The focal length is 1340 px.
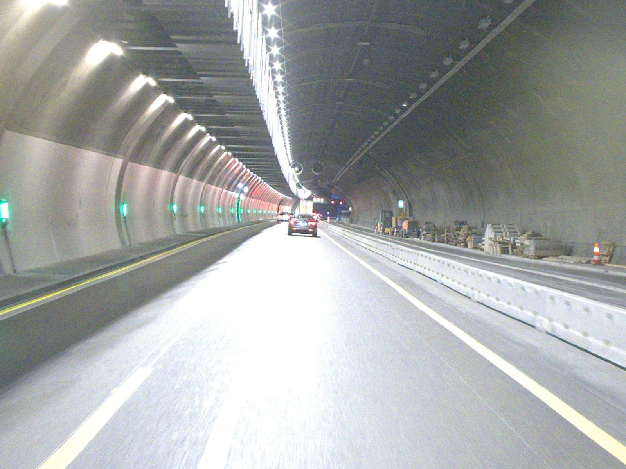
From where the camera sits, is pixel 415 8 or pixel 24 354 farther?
pixel 415 8

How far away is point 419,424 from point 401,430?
0.25 metres

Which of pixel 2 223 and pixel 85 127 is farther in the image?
pixel 85 127

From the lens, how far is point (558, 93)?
46.1 m

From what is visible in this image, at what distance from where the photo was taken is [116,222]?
43.1 metres

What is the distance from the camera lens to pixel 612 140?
4367 centimetres

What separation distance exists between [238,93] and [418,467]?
3757cm

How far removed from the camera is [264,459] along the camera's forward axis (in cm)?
817

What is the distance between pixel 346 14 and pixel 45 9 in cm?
2220

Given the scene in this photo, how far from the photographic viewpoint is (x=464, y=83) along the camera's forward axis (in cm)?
5732

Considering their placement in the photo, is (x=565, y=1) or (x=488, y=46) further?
(x=488, y=46)

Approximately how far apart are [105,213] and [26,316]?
22.5 m

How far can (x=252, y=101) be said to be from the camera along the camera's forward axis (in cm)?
4767

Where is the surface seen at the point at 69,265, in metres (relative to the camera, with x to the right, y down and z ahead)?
(-5.66, 0.71, 31.13)

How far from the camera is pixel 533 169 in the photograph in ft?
201

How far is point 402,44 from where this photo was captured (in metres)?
52.6

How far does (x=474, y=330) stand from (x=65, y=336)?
506 cm

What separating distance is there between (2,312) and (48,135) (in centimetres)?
1189

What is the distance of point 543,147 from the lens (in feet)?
184

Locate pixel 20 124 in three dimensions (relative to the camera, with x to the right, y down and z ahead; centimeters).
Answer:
(-600, -223, 2750)

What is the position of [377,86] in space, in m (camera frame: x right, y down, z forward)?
(3.45, -7.82, 71.18)

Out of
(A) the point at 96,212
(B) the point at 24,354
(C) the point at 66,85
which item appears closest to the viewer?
(B) the point at 24,354

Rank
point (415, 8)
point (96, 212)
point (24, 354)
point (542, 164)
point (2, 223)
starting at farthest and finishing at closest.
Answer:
point (542, 164) → point (415, 8) → point (96, 212) → point (2, 223) → point (24, 354)
